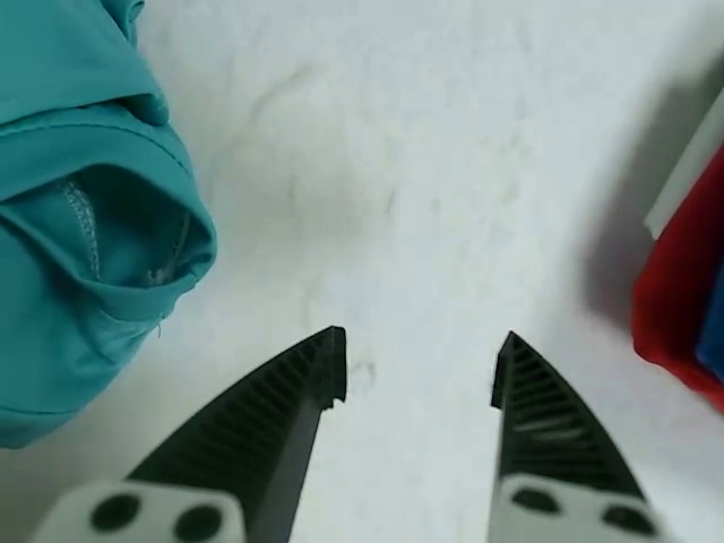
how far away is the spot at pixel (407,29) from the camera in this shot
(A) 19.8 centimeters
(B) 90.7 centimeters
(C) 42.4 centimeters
(A)
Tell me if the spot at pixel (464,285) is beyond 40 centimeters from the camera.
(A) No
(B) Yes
(A)
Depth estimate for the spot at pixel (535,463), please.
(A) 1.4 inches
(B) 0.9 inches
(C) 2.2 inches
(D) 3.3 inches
(D)
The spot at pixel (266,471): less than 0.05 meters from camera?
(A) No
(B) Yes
(A)
